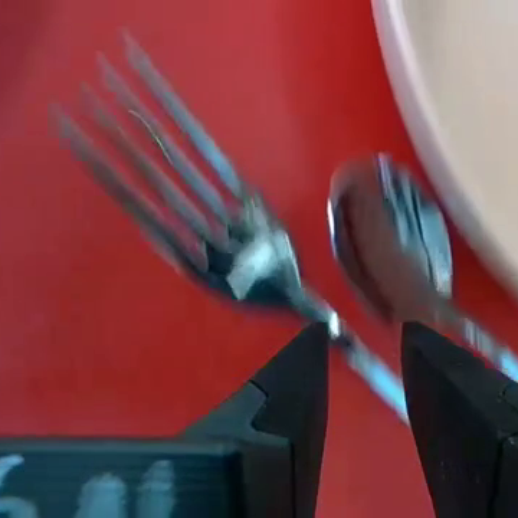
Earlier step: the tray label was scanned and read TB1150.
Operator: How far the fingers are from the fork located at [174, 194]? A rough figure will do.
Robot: 6 cm
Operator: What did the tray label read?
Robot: TB1150
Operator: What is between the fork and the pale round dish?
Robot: A spoon
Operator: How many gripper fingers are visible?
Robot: Two
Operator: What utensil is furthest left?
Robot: Fork
